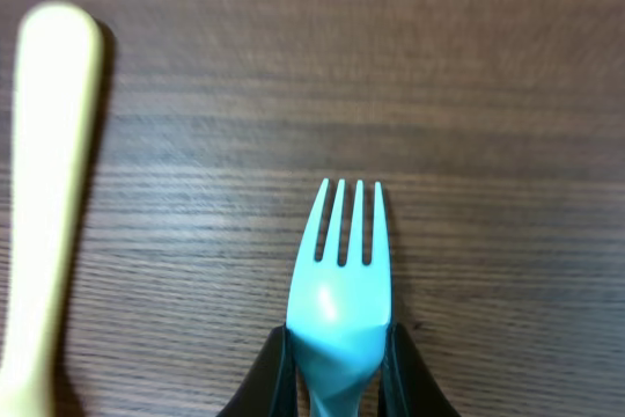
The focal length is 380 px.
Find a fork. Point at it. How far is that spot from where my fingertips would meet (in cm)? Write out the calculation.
Where the fingertips would meet: at (338, 342), depth: about 9.5 cm
Fork: at (339, 294), depth: about 9.9 cm
Forward = object depth - fingertip depth = 9.9 - 9.5 = 0.4 cm
Right of the fingertips: about 0.0 cm
Down from the fingertips: about -1.1 cm
Distance = sqrt(forward^2 + right^2 + down^2) = sqrt(0.4^2 + 0.0^2 + (-1.1)^2) = 1.2 cm
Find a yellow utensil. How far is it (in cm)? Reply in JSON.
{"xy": [59, 42], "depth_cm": 11.0}
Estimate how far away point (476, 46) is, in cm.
11.5
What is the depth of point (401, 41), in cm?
11.5
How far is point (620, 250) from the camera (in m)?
0.109
